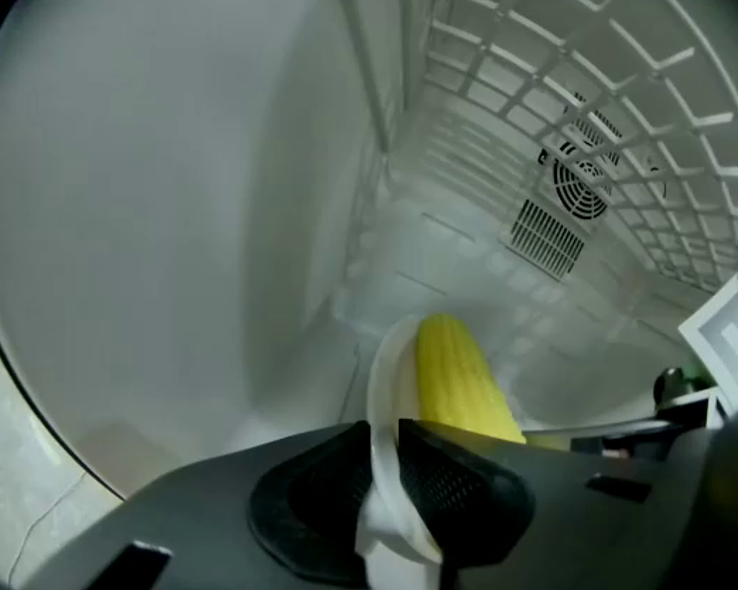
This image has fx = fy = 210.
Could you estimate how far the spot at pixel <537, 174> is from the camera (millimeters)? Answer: It's 155 millimeters away.
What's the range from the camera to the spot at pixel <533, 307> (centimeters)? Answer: 19 centimeters, roughly.
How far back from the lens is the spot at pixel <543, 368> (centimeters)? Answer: It's roughly 21 centimeters from the lens.
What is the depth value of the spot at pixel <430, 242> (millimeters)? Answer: That's 193 millimeters.
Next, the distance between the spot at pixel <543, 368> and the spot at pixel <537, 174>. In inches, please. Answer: roughly 9 inches
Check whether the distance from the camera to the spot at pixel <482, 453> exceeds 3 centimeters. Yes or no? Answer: yes
